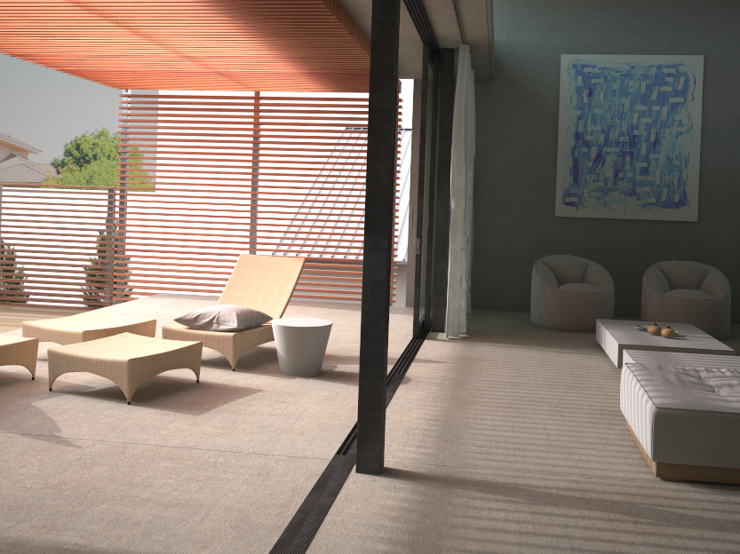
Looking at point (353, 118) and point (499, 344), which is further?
point (353, 118)

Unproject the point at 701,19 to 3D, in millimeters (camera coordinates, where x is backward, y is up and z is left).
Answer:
(-9392, 3179, -4092)

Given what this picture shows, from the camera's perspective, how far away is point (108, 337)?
583 cm

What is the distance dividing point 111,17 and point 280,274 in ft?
8.48

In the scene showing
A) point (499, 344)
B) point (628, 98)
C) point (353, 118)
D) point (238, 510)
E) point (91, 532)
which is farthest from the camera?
point (353, 118)

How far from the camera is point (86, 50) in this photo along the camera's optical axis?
25.7ft

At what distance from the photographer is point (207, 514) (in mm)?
3422

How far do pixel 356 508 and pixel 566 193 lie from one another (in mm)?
7121

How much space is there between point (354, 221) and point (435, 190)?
199 cm

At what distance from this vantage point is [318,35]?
22.2ft

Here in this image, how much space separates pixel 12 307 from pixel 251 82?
479 centimetres

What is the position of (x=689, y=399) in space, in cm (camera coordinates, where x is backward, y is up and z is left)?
(-398, -61, -161)

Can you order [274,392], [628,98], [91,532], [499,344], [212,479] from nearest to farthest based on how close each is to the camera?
[91,532] < [212,479] < [274,392] < [499,344] < [628,98]

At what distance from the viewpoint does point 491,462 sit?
4.15 m

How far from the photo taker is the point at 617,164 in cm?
968

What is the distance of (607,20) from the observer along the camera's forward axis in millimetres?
9569

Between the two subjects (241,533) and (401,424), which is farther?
(401,424)

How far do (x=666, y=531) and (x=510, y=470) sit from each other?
0.88 m

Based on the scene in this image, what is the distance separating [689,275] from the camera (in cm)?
873

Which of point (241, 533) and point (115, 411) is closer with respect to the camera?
point (241, 533)

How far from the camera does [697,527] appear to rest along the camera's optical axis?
3384 mm

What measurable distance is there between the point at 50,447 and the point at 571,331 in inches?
229

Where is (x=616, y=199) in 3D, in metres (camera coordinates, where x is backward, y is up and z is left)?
(-9.72, 0.97, -3.08)
